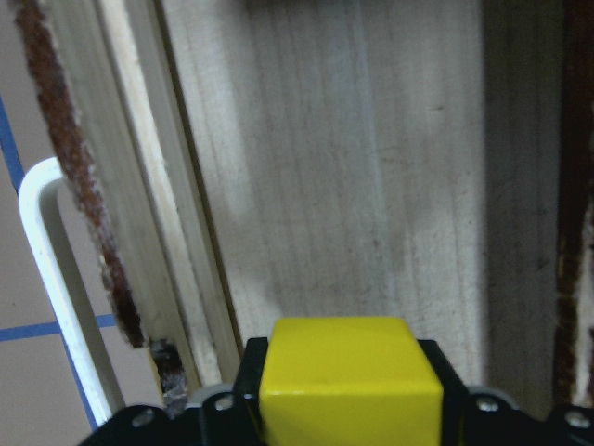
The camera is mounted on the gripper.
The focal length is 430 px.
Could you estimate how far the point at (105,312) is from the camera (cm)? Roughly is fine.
33 centimeters or so.
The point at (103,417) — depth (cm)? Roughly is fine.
17 centimeters or so.
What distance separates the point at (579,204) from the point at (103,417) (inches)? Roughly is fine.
Approximately 7 inches.
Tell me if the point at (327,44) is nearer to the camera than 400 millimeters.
Yes
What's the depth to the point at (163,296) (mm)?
Depth: 143 millimeters.
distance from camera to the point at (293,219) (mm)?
The point at (293,219) sits about 194 millimeters away.
